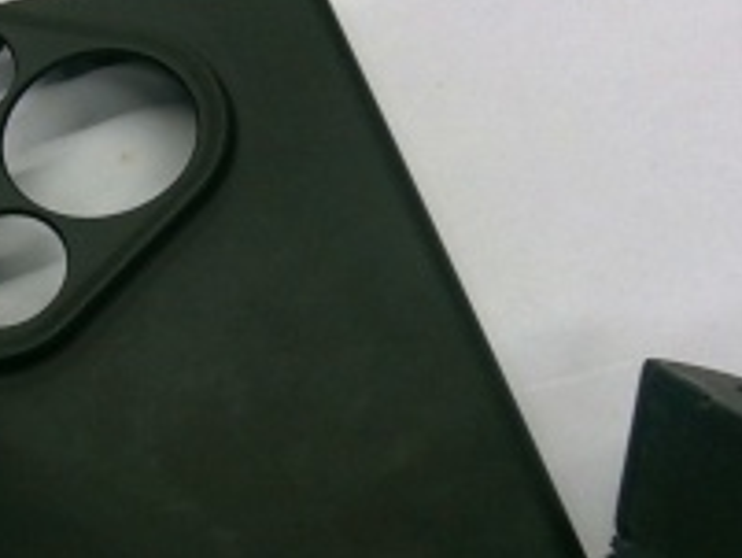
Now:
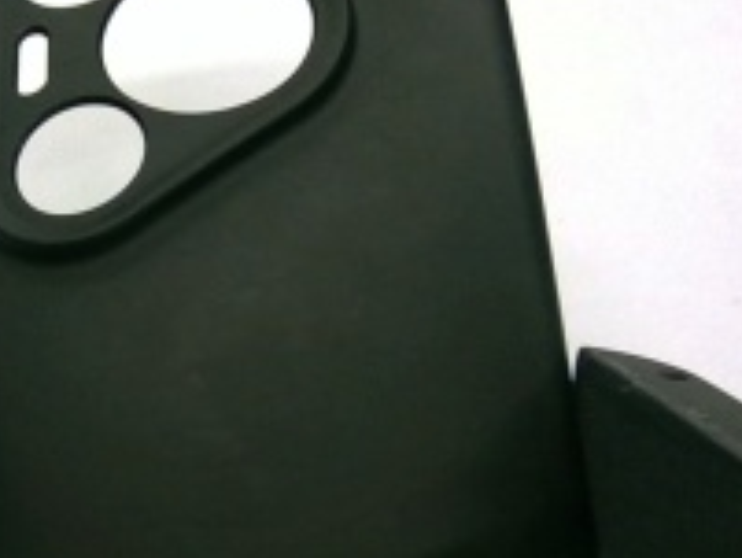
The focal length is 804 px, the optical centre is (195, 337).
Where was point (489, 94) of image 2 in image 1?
moved
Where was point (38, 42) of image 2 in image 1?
moved
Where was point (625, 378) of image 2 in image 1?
on the gripper
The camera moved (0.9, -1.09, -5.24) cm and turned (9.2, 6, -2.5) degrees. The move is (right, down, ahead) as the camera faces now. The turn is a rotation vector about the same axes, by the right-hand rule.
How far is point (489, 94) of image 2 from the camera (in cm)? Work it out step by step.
In image 1: it moved, so can't triangulate
Depth: about 9.2 cm
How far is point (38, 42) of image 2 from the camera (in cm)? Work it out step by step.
In image 1: it moved, so can't triangulate
Depth: about 10.1 cm
